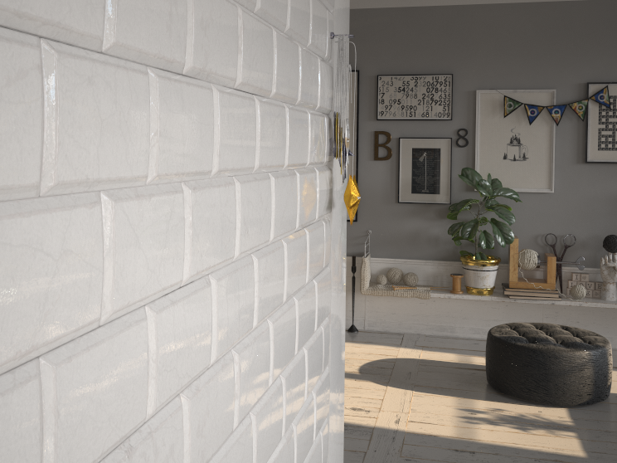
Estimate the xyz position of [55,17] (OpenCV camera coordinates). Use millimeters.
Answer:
(-191, -160, 533)

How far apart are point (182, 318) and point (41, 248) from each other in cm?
30

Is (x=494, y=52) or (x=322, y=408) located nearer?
(x=322, y=408)

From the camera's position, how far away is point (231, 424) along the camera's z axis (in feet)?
3.36

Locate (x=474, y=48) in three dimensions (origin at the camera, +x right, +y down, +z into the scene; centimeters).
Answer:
(130, -144, 573)

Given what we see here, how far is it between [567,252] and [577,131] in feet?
3.04

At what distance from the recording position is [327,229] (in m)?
1.72

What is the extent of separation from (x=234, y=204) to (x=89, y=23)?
0.44 meters

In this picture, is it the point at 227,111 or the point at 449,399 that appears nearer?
the point at 227,111

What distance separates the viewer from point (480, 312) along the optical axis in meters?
5.94

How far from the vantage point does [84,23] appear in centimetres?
57

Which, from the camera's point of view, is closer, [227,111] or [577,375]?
[227,111]

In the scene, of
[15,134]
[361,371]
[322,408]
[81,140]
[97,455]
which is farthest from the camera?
[361,371]

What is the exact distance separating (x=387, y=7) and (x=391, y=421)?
3.32 meters

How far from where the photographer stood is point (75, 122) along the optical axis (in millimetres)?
568

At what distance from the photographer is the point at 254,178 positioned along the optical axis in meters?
1.09

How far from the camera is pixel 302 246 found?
1.43 meters

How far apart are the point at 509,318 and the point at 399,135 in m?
1.67

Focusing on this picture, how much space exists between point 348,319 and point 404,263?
0.66m

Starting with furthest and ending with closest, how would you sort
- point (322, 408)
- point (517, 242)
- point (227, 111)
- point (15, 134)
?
point (517, 242), point (322, 408), point (227, 111), point (15, 134)

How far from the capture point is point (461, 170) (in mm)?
5475

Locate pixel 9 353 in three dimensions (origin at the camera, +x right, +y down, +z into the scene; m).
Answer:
(-0.21, 0.08, 0.50)

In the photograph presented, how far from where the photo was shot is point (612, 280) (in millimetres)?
5524
